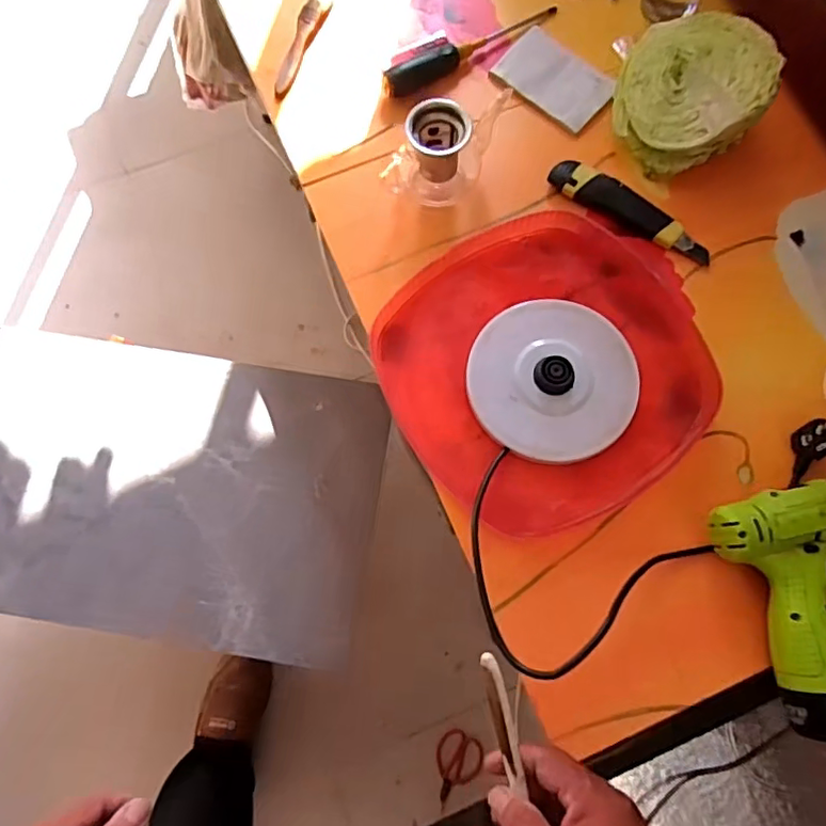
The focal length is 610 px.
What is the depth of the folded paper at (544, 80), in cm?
66.3
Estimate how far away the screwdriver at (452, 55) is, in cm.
66.7
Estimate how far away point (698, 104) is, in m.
0.590
